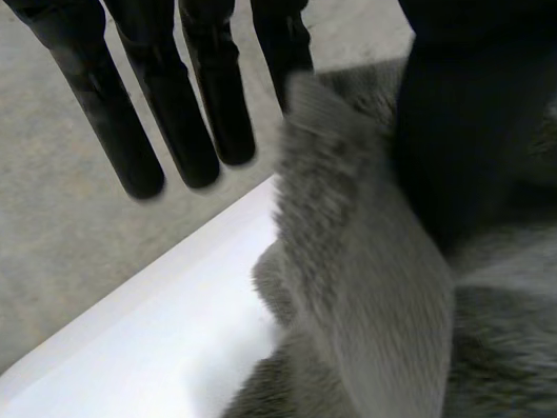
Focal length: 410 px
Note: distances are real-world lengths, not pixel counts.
Q1. Please give distance of the point at (321, 16) from the point at (13, 398).
A1. 69.7cm

Q2. Depth reading at the point at (321, 16)?
A2. 69.7cm

Q3. Please report the distance between the lens and the point at (35, 45).
A3. 54.7cm

Q4. Depth reading at the point at (57, 81)?
A4. 56.0cm

Q5. So how far away from us is the point at (71, 373) in this picture?
A5. 43.2cm

Q6. How far is the point at (13, 398) from where the picture was taken?
A6. 45.7cm

